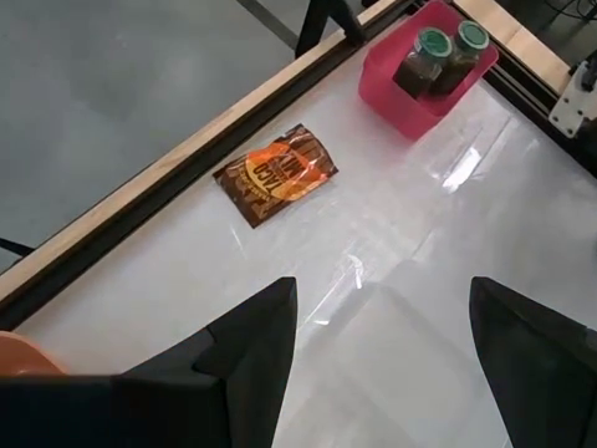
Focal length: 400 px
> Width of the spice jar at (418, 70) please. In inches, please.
For the spice jar at (418, 70), the width is 1.8 in.
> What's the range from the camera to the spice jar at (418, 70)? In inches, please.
The camera is separated from the spice jar at (418, 70) by 19.5 in.
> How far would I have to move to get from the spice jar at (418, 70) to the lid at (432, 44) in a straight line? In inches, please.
The real-world distance between the spice jar at (418, 70) and the lid at (432, 44) is approximately 1.3 in.
